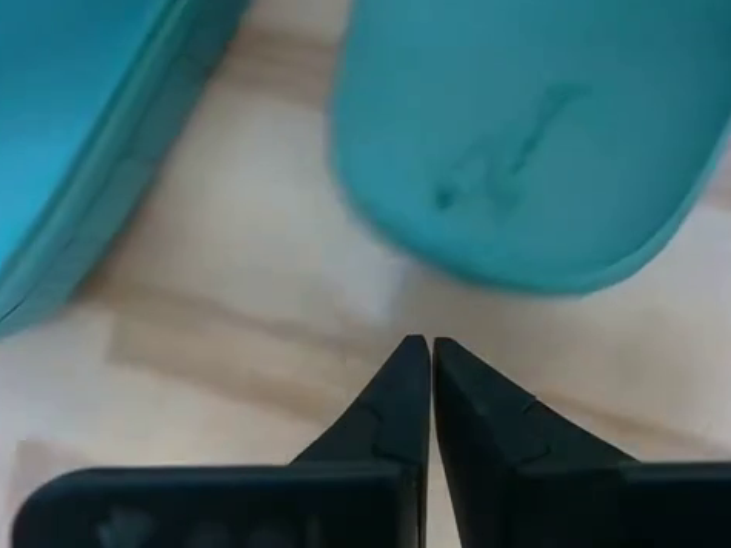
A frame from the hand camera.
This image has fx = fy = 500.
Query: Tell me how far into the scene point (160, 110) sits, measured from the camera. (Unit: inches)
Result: Depth: 5 inches.
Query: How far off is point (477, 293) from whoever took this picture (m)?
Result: Looks like 0.13 meters.
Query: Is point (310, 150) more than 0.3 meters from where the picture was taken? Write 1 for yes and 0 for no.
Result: 0
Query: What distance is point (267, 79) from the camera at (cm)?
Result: I'd estimate 13 centimeters.
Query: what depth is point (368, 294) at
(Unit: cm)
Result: Estimated at 13 centimeters.
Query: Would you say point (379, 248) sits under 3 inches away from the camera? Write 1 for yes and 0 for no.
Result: 0
